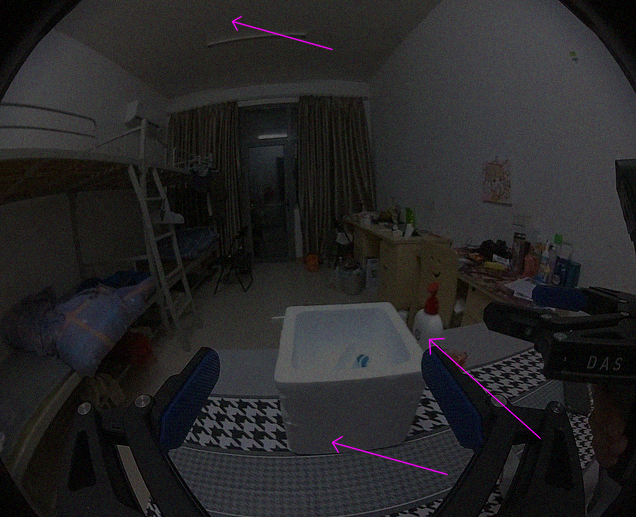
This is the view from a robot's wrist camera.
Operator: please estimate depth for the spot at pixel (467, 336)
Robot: 545 mm
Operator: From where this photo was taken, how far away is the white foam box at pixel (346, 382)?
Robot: 235 mm
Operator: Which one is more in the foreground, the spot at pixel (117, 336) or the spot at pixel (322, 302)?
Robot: the spot at pixel (117, 336)
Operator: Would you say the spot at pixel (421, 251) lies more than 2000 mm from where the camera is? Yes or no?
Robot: no
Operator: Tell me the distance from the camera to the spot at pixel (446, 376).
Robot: 83 mm
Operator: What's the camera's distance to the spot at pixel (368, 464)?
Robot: 266 mm
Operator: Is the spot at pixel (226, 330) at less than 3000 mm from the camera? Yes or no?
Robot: yes
